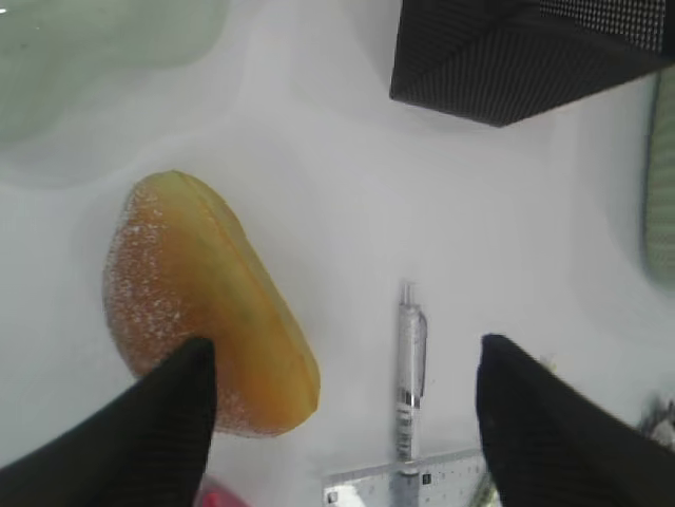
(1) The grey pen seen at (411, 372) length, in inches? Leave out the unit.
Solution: 3.5
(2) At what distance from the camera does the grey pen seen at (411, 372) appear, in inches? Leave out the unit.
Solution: 10.3
